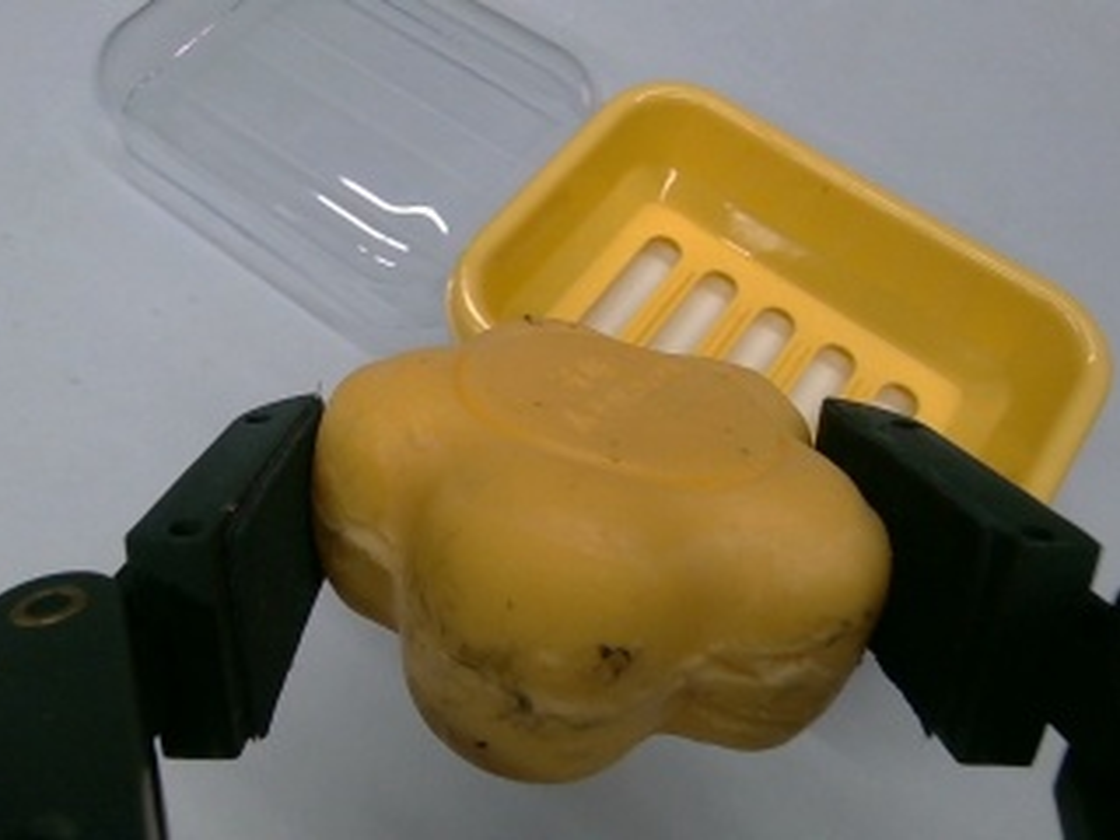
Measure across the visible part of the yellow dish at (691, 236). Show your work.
Physical size ≈ 13.2 cm
Edges: (521, 195), (1107, 359)
Apparent size = √((1107 - 521)² + (359 - 195)²) = 609 px
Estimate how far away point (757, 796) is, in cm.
16.3
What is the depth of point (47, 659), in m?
0.06
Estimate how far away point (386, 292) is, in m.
0.21
